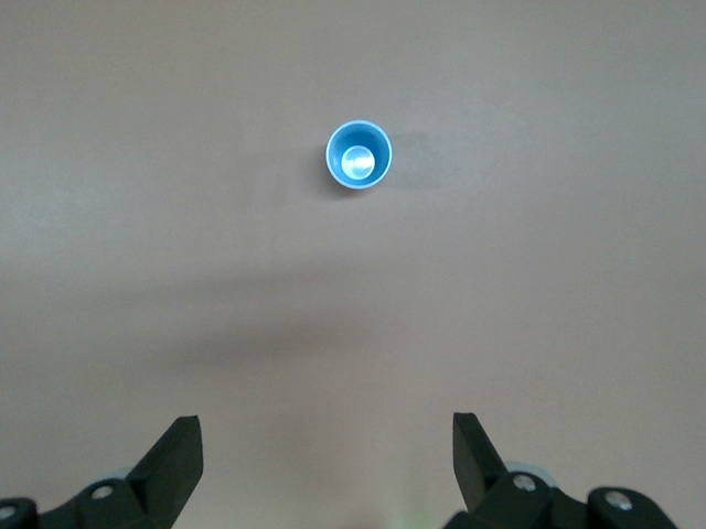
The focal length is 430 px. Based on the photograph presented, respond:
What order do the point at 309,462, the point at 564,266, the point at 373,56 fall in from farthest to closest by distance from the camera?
the point at 309,462 → the point at 564,266 → the point at 373,56

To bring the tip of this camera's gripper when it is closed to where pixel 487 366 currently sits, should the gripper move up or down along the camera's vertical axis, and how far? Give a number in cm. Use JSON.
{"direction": "down", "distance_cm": 9.4}

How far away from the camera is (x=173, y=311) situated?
2.112 ft

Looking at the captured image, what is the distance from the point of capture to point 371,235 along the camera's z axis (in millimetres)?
625

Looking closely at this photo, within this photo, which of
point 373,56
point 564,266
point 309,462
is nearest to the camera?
point 373,56

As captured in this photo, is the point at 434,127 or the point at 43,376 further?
the point at 43,376

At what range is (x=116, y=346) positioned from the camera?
65.3 cm

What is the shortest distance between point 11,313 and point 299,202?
47.6cm

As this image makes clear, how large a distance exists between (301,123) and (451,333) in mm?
378

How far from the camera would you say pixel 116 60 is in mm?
590

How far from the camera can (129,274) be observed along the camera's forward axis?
0.636m

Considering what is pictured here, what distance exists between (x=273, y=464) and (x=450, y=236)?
17.92 inches

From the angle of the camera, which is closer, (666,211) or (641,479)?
(666,211)

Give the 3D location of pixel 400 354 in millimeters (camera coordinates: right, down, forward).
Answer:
(69, 134, 651)

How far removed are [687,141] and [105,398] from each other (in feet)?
3.113

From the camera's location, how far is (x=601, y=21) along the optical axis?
0.578 meters

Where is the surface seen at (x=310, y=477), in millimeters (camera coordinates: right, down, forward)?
(-73, 341, 683)

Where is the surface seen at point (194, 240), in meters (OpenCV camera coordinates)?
(-0.237, -0.038, 0.628)

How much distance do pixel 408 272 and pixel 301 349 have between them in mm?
200

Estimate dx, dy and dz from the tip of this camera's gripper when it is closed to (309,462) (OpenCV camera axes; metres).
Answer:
(-0.063, 0.254, 0.515)

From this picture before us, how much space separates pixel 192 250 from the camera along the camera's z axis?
630 millimetres

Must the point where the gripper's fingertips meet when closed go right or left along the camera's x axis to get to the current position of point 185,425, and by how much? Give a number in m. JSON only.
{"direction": "left", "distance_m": 0.047}

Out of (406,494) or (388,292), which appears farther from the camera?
(406,494)

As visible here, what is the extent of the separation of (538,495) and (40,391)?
31.31 inches

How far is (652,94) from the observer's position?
1.939 ft

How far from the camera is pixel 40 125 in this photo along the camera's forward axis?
60.4cm

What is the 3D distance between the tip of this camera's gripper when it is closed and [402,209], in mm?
484
